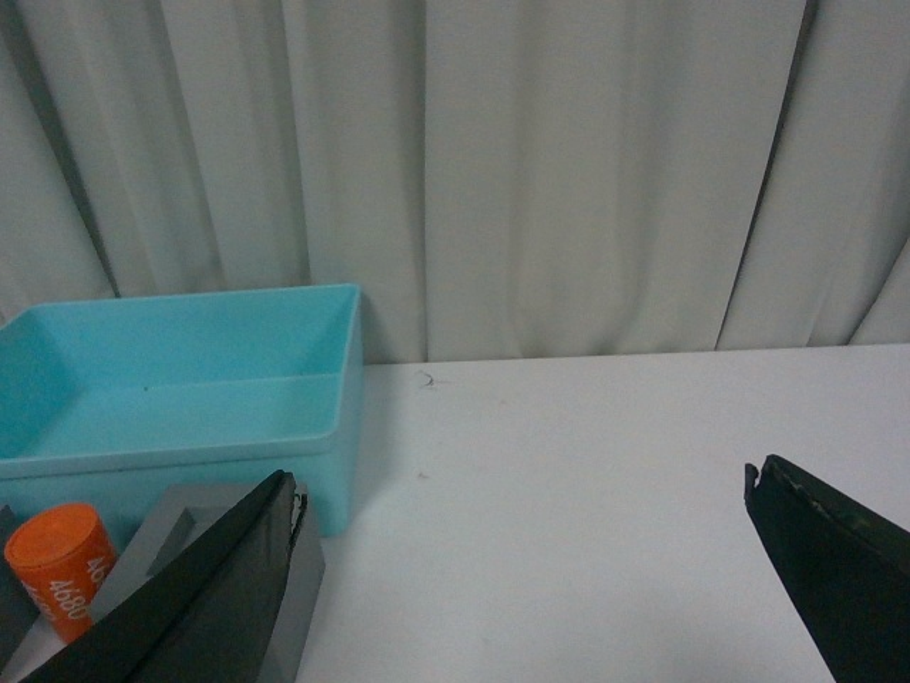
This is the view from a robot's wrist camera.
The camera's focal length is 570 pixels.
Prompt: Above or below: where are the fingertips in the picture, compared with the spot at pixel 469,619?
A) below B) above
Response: B) above

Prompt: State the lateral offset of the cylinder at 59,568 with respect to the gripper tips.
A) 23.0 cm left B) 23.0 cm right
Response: A) 23.0 cm left

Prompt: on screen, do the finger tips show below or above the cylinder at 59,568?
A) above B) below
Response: A) above

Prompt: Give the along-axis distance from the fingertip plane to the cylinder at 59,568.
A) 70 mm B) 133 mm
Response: B) 133 mm

